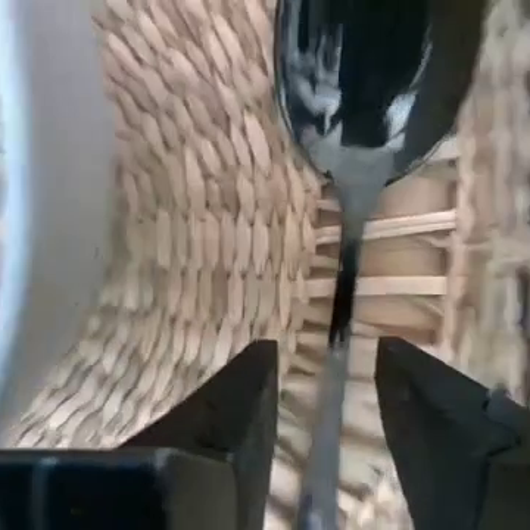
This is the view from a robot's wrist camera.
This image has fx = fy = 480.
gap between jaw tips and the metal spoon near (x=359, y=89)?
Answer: roughly 61 mm
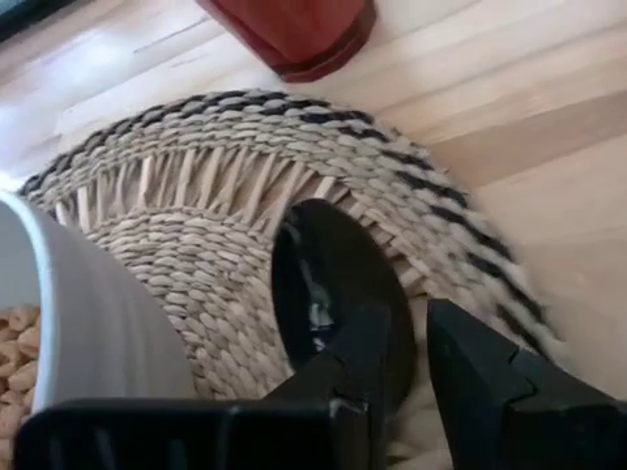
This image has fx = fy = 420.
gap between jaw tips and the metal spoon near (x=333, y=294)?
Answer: roughly 22 mm
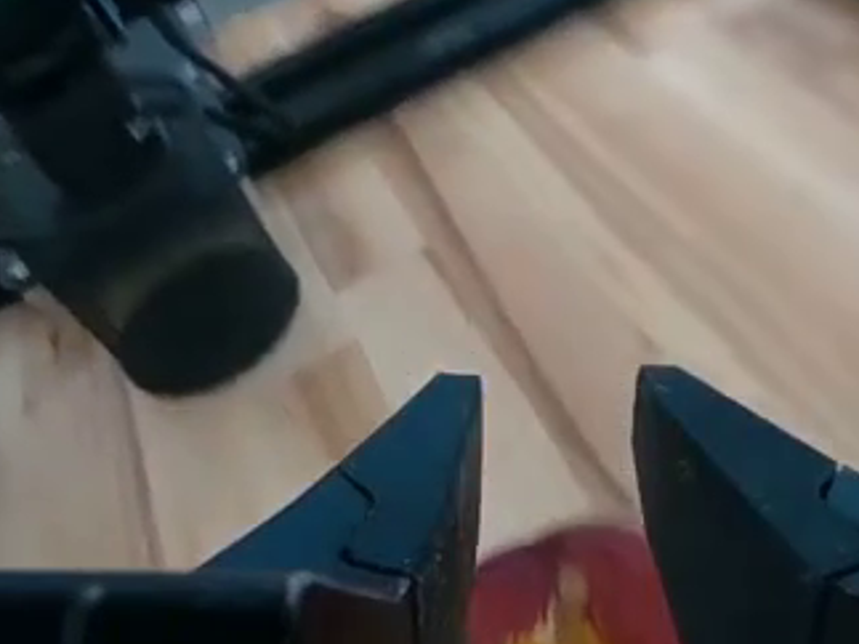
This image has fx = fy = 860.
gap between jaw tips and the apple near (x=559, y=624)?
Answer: roughly 84 mm
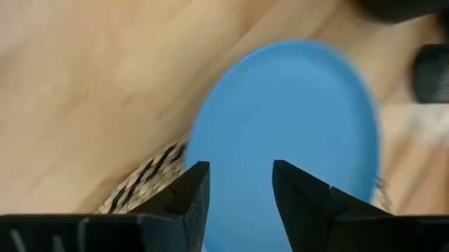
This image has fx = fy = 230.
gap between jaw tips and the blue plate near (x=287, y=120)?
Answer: roughly 109 mm
